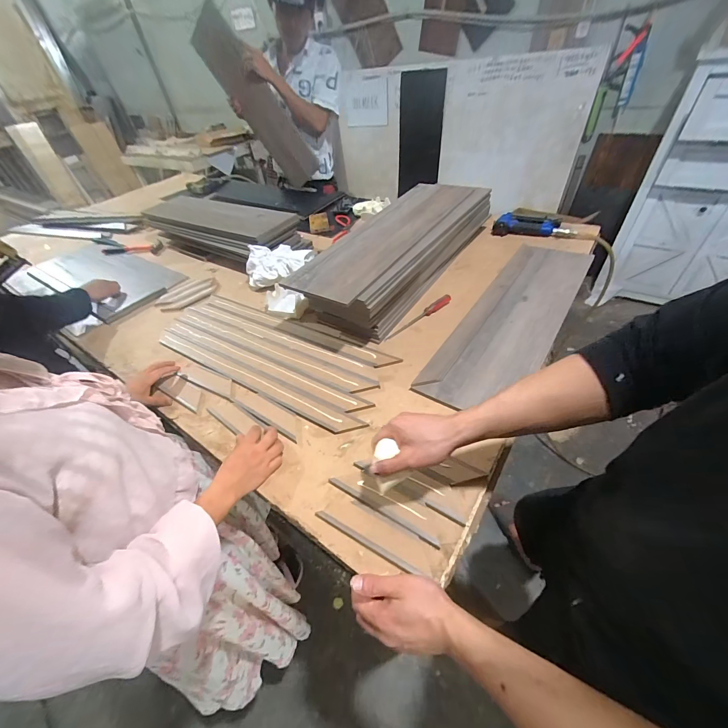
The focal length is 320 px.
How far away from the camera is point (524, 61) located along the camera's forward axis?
5.042ft

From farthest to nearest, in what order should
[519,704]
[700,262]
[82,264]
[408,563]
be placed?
1. [700,262]
2. [82,264]
3. [408,563]
4. [519,704]

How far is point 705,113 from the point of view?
1.17m

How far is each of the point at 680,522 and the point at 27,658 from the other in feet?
1.82

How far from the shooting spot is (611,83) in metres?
1.41

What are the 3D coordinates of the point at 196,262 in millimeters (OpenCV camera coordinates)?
(-620, -378, 1175)

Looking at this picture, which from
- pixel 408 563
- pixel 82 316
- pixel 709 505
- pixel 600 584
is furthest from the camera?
pixel 82 316

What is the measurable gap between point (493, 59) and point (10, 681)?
2365 millimetres

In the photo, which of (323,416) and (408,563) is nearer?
(408,563)

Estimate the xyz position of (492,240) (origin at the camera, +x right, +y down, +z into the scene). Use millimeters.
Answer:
(409, -392, 1006)

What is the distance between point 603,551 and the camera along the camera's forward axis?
325mm

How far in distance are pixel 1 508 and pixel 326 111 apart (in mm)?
1593

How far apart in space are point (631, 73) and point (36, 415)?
2222mm

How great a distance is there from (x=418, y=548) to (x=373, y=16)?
2.45m

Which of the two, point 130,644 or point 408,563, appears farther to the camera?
point 408,563

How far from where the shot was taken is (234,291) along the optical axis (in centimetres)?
99.7

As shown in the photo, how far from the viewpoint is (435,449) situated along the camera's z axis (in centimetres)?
40.3

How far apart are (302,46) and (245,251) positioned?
87.2cm

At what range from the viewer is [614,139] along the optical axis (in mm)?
1605

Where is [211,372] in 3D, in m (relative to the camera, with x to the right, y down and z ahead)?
(-0.351, 0.020, 0.728)

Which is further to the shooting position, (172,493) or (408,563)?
(172,493)

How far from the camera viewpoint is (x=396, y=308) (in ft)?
2.56

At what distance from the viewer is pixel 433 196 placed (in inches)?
37.12
